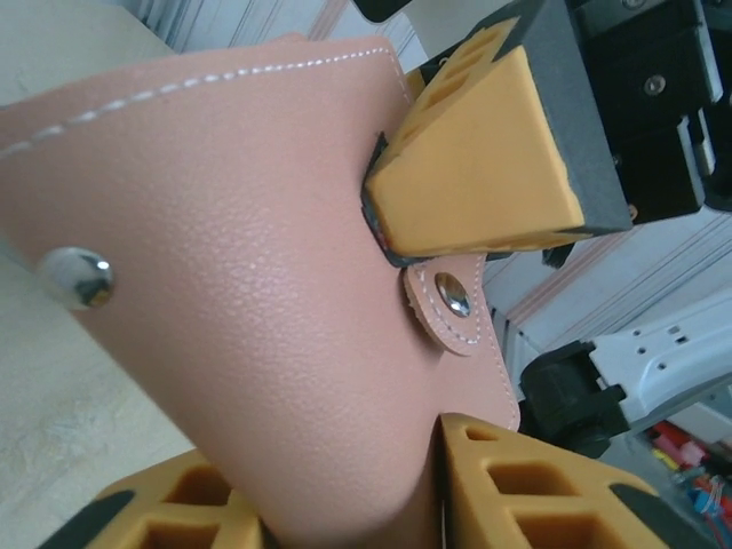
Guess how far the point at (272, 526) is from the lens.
58 mm.

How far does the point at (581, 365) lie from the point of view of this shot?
389 mm.

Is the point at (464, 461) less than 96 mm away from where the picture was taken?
Yes.

